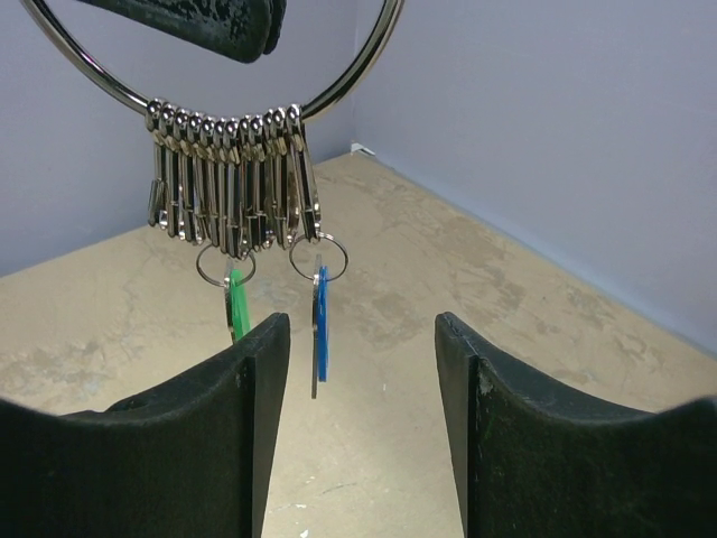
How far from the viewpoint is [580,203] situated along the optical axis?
600 millimetres

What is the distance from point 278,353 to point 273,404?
0.045 feet

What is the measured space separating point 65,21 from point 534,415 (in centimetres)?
64.5

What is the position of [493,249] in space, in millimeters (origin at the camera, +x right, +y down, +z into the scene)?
(188, -38, 648)

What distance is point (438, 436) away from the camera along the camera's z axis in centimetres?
42.2

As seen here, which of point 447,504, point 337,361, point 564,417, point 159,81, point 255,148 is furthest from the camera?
point 159,81

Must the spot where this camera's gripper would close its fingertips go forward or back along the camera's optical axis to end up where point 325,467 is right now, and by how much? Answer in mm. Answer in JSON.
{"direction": "forward", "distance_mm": 244}

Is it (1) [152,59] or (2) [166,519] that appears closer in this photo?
(2) [166,519]

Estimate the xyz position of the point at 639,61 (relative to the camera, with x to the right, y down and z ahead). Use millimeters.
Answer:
(305, -239, 485)

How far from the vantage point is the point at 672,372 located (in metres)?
0.496

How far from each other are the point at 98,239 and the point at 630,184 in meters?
0.736

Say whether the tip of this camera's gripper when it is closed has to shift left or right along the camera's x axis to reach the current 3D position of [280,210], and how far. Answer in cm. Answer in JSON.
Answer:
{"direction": "left", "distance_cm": 2.2}

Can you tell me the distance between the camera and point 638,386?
0.479 metres

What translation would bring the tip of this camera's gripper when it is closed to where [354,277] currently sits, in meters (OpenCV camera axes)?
(-0.014, -0.012, 0.435)

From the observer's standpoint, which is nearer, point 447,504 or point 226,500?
point 226,500

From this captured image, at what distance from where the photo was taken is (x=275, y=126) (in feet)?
0.343

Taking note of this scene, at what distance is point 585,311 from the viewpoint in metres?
0.562

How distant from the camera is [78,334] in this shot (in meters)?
0.486

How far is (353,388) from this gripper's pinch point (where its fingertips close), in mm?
324

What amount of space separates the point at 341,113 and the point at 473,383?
82.6 centimetres

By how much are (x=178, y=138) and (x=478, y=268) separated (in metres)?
0.547

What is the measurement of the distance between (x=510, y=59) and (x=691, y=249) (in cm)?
33.4

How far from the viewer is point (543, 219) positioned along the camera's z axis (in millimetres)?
652

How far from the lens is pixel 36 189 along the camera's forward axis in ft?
1.839

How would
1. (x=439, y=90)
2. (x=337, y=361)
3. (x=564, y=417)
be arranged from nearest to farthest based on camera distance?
1. (x=564, y=417)
2. (x=337, y=361)
3. (x=439, y=90)

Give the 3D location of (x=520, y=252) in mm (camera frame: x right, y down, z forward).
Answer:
(227, -32, 645)

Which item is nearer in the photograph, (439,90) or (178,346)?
(178,346)
